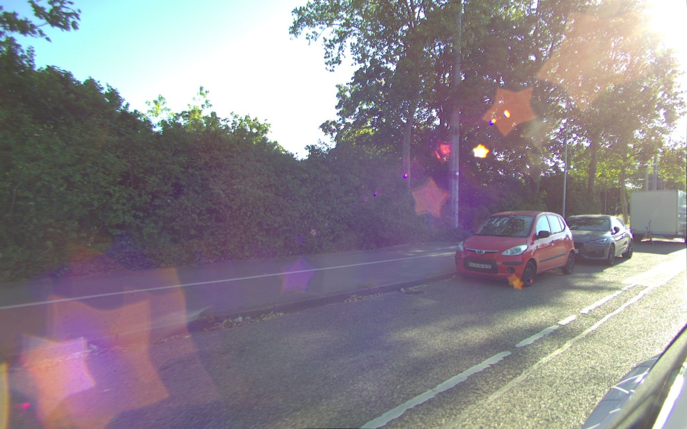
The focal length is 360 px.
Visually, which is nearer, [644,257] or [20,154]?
[20,154]

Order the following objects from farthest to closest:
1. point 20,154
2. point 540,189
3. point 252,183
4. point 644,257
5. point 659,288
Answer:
1. point 540,189
2. point 644,257
3. point 252,183
4. point 659,288
5. point 20,154

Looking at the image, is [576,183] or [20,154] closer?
[20,154]

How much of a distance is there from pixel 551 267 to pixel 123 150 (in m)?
10.2

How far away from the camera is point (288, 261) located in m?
8.62

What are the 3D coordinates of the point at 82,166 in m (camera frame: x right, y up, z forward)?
(-5.21, 0.87, 7.24)

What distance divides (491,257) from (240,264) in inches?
218

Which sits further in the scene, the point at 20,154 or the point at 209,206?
the point at 209,206

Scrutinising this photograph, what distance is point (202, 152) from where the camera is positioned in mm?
9913

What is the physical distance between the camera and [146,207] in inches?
306

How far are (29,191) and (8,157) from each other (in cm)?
66

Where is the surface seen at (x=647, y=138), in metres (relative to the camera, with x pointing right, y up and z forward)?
(30.29, 6.78, 34.87)

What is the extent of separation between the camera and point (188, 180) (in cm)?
818

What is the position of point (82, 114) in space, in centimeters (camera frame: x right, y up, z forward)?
(-613, 220, 850)

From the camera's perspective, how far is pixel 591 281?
7711 millimetres

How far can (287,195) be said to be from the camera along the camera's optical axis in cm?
996

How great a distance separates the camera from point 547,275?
27.4 feet

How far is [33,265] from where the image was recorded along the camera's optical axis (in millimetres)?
6331

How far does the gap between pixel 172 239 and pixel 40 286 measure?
2924 mm

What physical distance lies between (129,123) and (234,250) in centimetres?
444

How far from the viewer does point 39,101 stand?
724cm

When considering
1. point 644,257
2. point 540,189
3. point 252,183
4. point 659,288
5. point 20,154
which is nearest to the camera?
point 20,154

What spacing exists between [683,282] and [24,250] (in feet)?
42.7
